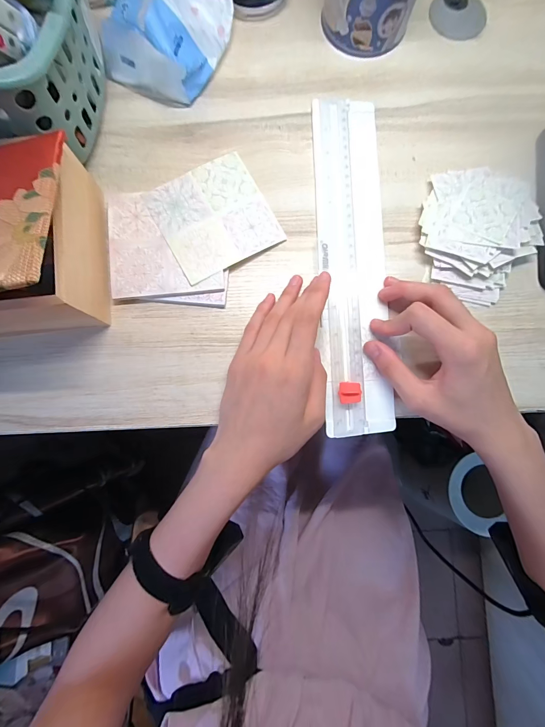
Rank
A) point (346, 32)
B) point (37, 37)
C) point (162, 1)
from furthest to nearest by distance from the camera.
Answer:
1. point (346, 32)
2. point (162, 1)
3. point (37, 37)

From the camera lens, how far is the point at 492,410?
0.241 metres

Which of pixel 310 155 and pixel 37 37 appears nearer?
pixel 37 37

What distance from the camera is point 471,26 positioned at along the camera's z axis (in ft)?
1.098

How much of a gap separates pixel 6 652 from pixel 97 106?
71.9 centimetres

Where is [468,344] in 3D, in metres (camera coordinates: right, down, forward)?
(0.140, -0.014, 0.230)

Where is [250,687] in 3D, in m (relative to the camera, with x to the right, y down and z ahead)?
(-0.019, 0.286, 0.284)

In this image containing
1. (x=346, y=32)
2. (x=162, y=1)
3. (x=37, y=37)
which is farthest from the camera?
(x=346, y=32)

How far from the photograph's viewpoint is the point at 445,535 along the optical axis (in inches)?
39.34

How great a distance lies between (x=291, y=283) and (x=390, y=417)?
5.75 inches

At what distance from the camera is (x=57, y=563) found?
560 mm

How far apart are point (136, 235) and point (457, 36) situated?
0.389 metres

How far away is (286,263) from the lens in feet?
0.983

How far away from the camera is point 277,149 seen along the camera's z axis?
1.038 feet

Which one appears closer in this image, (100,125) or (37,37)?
(37,37)

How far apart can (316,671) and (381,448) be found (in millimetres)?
274

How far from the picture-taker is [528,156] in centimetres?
32.0

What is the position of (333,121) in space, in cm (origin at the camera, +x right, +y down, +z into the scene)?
(5.9, -23.6, 31.4)

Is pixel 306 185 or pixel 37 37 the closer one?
pixel 37 37

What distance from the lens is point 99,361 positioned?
11.33 inches

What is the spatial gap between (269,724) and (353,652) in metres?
0.118

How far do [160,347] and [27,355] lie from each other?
0.396ft

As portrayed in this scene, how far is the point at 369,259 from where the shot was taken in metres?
0.296
